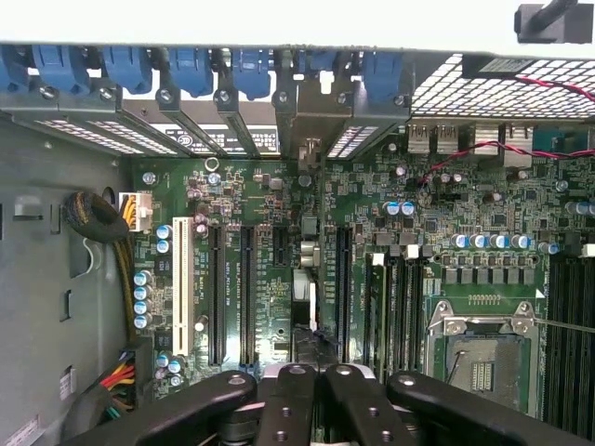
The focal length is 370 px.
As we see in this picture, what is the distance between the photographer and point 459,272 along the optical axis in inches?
9.36

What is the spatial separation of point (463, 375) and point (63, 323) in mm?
240

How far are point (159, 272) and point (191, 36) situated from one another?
17.7cm

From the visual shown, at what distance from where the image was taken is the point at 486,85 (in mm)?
153

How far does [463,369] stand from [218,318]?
6.52 inches

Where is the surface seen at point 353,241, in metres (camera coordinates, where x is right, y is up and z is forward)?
(0.037, -0.009, 0.239)

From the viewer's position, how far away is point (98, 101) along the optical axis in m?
0.126

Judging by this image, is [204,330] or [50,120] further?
[204,330]

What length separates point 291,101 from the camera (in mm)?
128

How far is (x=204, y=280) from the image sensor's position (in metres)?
0.237

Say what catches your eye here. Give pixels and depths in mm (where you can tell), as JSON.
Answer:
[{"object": "empty processor socket", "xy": [484, 357], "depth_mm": 242}, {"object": "gpu", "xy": [305, 289]}]

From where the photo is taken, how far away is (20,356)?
0.149 metres

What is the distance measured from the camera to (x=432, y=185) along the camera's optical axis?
0.238 meters

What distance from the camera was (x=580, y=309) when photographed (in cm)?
24.2

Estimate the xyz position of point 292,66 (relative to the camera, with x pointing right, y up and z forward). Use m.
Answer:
(-0.001, 0.055, 0.124)

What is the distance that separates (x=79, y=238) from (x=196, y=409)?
0.140 meters

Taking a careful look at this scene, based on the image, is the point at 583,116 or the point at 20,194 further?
the point at 583,116

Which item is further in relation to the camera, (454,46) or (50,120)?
(50,120)
